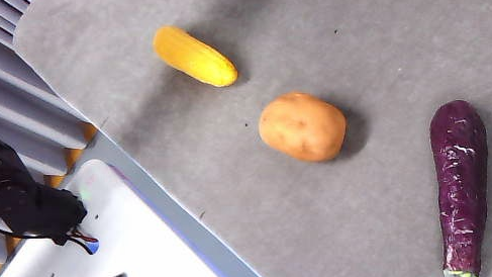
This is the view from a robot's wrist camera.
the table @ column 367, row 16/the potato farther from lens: the table
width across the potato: 2.4 in
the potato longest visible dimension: 3.4 in
